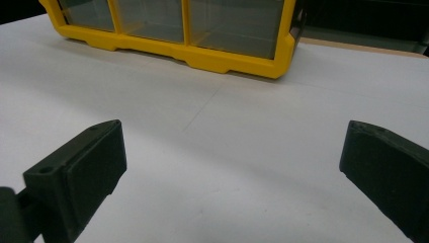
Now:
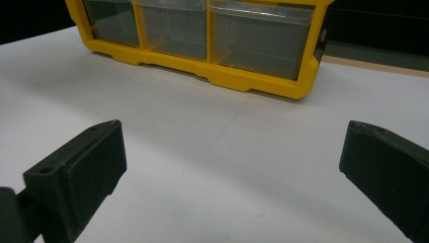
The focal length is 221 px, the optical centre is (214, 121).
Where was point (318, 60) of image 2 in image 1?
[294, 38]
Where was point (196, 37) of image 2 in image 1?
[172, 19]
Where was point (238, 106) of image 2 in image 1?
[216, 88]
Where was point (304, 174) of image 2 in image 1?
[279, 149]
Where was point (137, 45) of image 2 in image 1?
[112, 29]
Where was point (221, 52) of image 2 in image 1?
[198, 33]
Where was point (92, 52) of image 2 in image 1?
[65, 38]
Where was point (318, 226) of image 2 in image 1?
[291, 197]
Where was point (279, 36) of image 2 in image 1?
[255, 14]
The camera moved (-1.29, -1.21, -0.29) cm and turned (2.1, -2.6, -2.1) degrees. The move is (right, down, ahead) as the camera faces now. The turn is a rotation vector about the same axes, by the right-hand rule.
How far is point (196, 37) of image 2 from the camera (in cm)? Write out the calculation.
Same point in image 1: (172, 19)
Lens distortion: small
Corrected for the turn = (172, 19) rotated by (-2.1, 2.6, 2.1) degrees = (186, 28)
Parallax in x = 186 − 196 = -10 px
Pixels from centre = 186 − 214 = -28 px
Depth = (focal length × move right − pixels from centre × move ahead) ÷ parallax = (221 × (-1.29) − (-28) × (-0.29)) ÷ (-10) = (-285.09 − 8.12) ÷ (-10) = -293.21 ÷ (-10) = 29.3 cm
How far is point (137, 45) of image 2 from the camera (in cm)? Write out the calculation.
Same point in image 1: (112, 29)
Lens distortion: small
Corrected for the turn = (112, 29) rotated by (-2.1, 2.6, 2.1) degrees = (128, 37)
Parallax in x = 128 − 137 = -9 px, too small to triangulate
Estimated depth ≈ 35.2 cm
